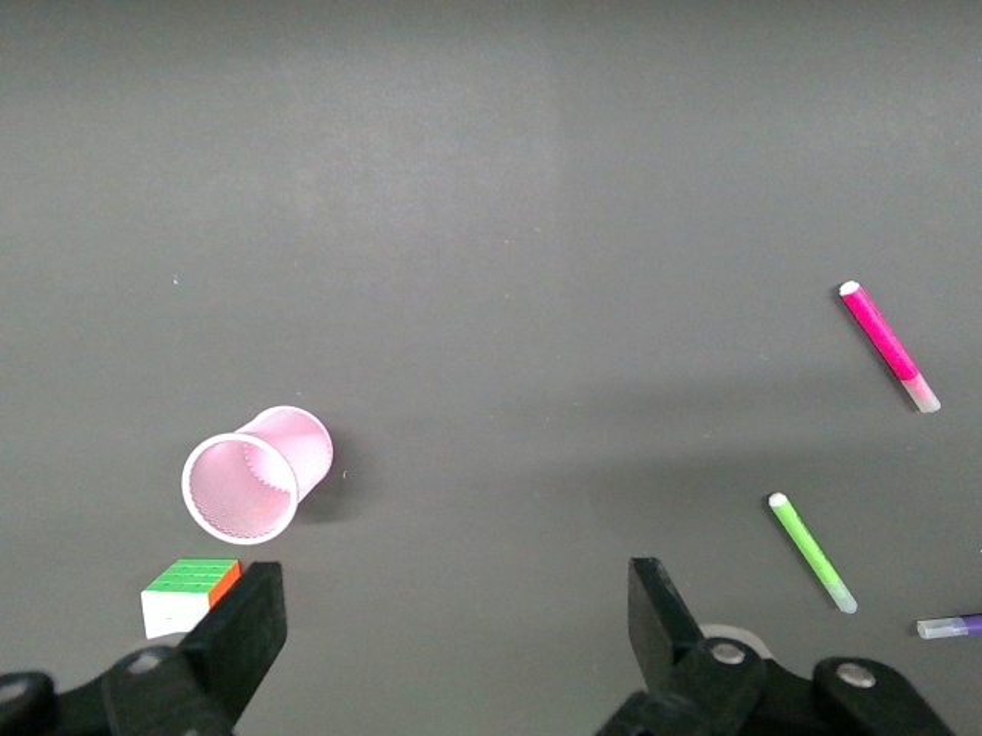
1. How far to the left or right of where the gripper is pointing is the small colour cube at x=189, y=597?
Around 25.4 centimeters to the left.
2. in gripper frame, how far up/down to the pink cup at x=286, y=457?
Go 2.7 centimeters down.
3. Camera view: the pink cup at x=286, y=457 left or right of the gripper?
left
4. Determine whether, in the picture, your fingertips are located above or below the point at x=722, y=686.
In the picture, the fingertips are above the point at x=722, y=686.
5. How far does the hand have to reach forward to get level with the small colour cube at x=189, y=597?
Something like 33.1 centimeters.
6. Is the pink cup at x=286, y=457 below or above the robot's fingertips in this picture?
The pink cup at x=286, y=457 appears above the robot's fingertips in the picture.
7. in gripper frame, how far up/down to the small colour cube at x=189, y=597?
Move the gripper 16.0 centimeters down.
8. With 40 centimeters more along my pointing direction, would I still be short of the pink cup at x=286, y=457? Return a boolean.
False
